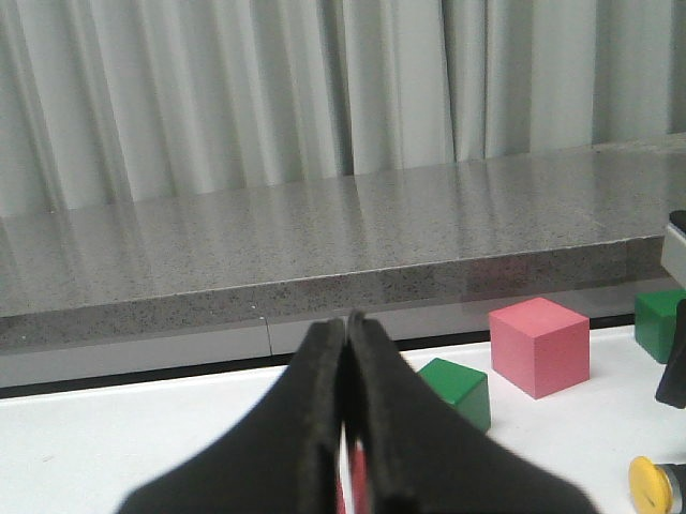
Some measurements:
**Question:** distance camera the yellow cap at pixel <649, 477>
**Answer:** 31.2 cm

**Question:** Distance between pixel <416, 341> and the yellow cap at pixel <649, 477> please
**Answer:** 28.0 cm

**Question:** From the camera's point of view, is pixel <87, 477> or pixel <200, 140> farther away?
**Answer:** pixel <200, 140>

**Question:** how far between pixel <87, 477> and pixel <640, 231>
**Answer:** 56.7 cm

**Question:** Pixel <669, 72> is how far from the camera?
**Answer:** 110.6 cm

